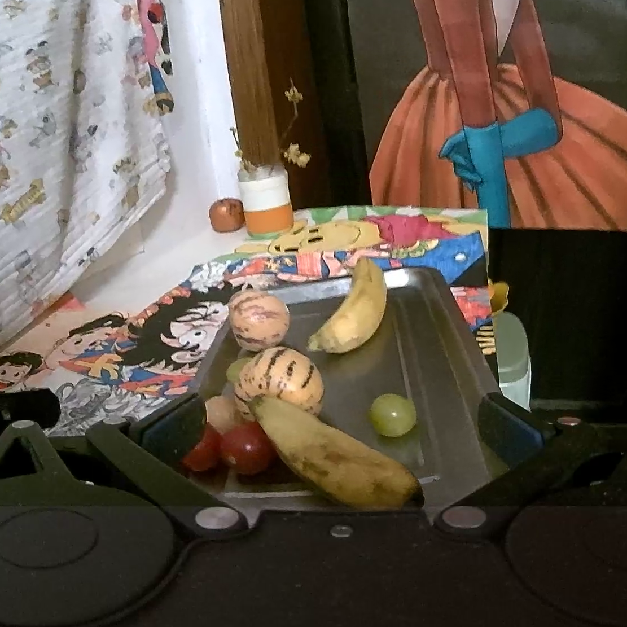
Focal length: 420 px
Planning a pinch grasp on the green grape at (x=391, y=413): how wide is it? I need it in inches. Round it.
About 1 in.

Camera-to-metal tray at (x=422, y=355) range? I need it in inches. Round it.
Close to 12 in.

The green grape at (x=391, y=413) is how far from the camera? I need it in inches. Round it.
It's 9 in away.

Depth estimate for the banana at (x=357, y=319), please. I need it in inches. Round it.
13 in from the camera.

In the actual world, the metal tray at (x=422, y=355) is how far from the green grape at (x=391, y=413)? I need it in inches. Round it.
Close to 3 in.

